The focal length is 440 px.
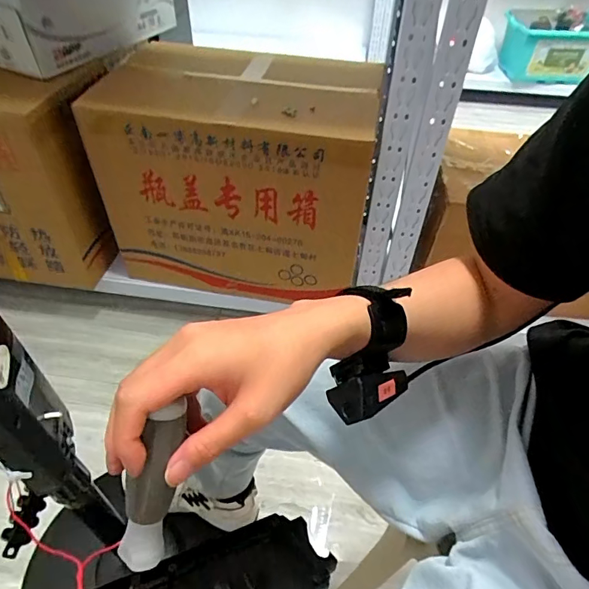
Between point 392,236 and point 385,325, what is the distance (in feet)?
2.134

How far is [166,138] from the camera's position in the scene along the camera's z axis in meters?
0.912

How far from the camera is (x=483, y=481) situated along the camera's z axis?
431 millimetres

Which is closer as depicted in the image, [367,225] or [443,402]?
[443,402]

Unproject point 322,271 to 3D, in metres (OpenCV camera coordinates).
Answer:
(0.066, -0.055, 1.061)

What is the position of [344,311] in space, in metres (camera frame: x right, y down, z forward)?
(0.035, 0.012, 0.315)

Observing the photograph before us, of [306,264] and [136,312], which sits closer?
[306,264]

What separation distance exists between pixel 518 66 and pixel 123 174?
6.778 feet

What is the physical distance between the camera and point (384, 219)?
92.0 centimetres

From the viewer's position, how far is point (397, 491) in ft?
1.546

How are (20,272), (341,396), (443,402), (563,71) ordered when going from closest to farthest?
1. (341,396)
2. (443,402)
3. (20,272)
4. (563,71)

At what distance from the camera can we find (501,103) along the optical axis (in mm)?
2185

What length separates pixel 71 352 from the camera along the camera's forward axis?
1242 millimetres

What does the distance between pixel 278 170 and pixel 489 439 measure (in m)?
0.639

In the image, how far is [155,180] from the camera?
1016mm

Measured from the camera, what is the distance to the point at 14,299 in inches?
57.61

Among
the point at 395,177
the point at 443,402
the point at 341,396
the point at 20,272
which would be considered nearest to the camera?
the point at 341,396

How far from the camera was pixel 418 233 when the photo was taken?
92.0 centimetres

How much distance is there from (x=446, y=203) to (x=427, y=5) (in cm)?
38.5

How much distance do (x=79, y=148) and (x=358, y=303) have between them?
0.919 m

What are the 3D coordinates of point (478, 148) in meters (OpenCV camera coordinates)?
(0.458, -0.364, 1.106)

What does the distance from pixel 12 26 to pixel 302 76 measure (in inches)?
25.30
